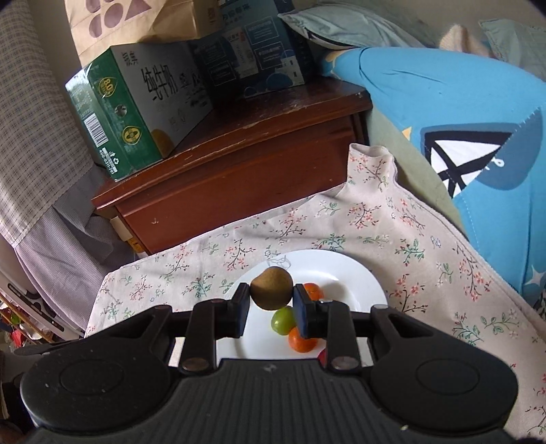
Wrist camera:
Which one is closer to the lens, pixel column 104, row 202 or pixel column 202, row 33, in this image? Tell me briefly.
Looks like pixel column 202, row 33.

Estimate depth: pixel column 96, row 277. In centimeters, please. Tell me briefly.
Roughly 56.0 cm from the viewpoint.

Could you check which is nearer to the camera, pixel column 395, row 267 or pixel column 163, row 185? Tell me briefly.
pixel column 395, row 267

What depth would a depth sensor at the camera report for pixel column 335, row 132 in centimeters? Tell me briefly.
About 35.0 cm.

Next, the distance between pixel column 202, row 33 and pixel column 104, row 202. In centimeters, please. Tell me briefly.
roughly 33.3 cm

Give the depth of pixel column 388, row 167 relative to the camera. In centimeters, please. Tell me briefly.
30.9 cm or so.

